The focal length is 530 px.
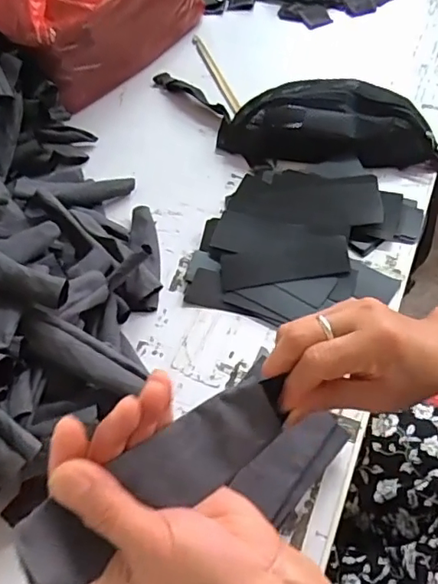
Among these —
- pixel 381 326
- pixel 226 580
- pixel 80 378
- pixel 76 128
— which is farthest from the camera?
pixel 76 128

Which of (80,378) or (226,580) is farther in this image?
(80,378)

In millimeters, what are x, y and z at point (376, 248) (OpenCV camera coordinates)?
(190, -53, 630)

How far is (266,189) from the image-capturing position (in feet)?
2.191

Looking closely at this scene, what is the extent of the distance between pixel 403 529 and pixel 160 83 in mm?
730

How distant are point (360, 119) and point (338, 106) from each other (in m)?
0.035

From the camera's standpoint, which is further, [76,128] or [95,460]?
[76,128]

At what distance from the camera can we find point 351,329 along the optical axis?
1.042 feet

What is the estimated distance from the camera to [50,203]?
2.096 ft

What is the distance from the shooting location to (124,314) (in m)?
0.619

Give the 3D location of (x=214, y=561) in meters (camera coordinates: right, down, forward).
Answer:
(-0.002, 0.125, 0.265)

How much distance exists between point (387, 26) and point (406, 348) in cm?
79.2

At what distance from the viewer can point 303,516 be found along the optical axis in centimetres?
48.7

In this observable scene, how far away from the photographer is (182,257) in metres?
0.669

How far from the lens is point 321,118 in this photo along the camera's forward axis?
698 millimetres

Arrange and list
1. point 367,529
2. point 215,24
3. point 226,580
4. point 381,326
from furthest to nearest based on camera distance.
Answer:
1. point 215,24
2. point 367,529
3. point 381,326
4. point 226,580

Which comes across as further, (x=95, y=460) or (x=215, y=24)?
(x=215, y=24)

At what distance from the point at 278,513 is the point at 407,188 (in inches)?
17.41

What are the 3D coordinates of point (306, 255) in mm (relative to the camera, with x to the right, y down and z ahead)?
(103, -43, 617)

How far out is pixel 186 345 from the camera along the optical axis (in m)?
0.602

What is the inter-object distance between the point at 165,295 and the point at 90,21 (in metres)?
0.432

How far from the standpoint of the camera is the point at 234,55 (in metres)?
0.981

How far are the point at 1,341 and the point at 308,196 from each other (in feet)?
1.258
